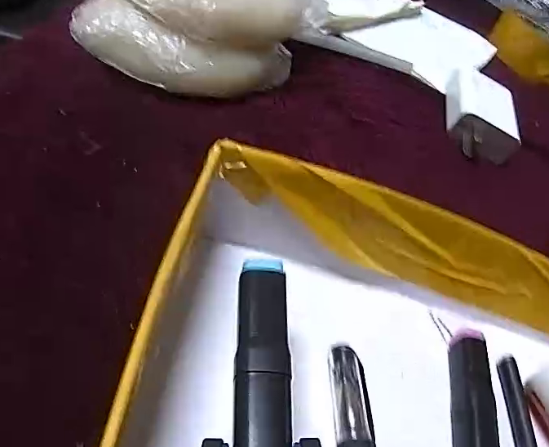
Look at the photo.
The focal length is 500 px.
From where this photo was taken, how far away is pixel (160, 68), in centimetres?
23.2 centimetres
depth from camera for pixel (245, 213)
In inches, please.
6.9 inches
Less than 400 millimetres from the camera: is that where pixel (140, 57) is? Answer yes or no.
yes
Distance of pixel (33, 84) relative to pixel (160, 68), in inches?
2.4 inches
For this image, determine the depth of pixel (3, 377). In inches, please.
5.0 inches
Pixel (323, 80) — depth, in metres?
0.300 metres
